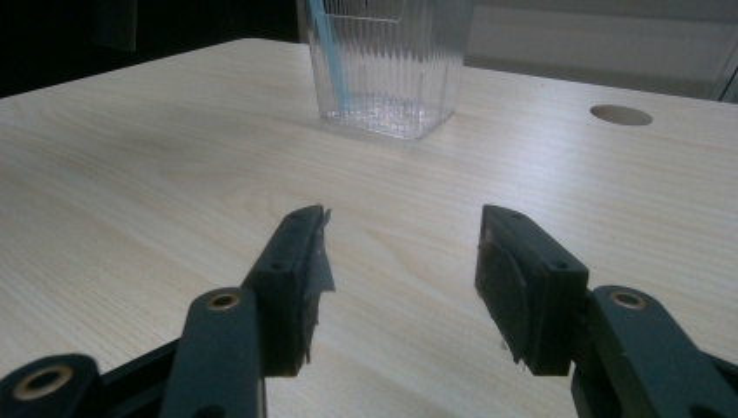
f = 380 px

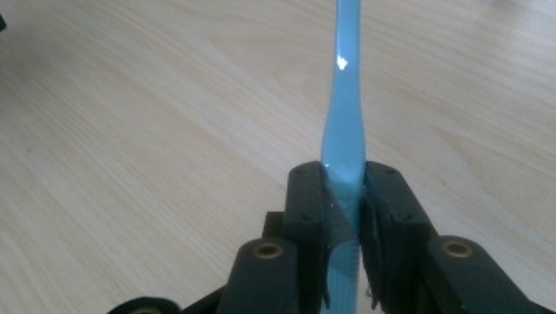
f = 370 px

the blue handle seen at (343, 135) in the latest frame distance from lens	8.0 cm
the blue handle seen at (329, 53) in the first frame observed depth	29.1 cm
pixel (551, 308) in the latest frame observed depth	13.2 cm
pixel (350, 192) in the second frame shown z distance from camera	8.2 cm
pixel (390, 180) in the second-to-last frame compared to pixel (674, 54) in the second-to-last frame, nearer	pixel (390, 180) in the second-to-last frame
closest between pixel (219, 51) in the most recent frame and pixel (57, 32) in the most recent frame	pixel (219, 51) in the most recent frame
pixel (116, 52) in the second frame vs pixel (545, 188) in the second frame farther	pixel (116, 52) in the second frame
